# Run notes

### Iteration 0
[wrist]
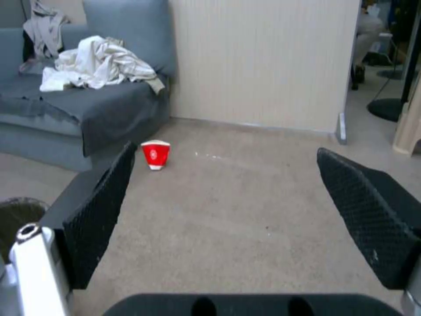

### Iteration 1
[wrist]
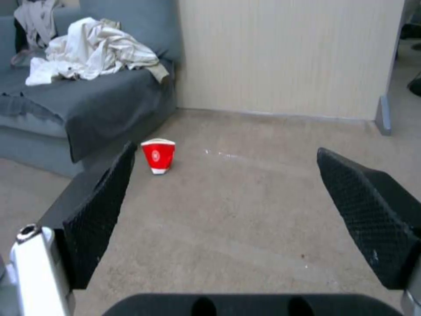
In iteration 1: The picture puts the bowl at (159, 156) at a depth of 0.92 m.
